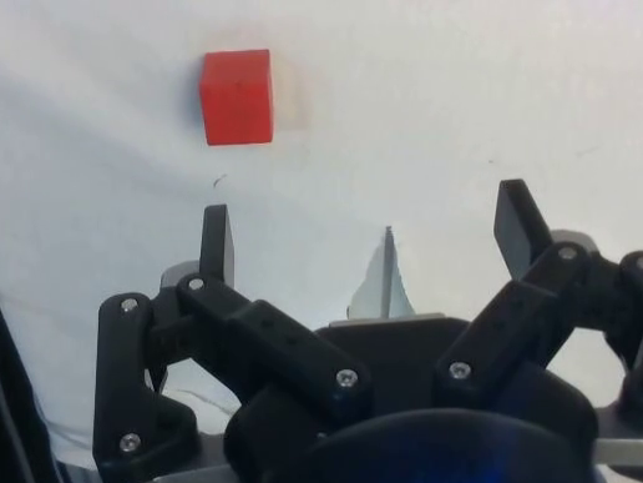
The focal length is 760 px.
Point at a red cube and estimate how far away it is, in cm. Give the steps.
Location: (237, 78)
Edges: (233, 51), (238, 144)
Apparent size = sqrt((238 - 233)^2 + (144 - 51)^2) = 93 px
Real size ≈ 6.8 cm
Distance = focal length * real size / apparent size = 760 * 6.8 / 93 = 55.6 cm
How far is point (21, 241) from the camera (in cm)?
69.8
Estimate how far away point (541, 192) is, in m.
0.644
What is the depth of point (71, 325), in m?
0.771
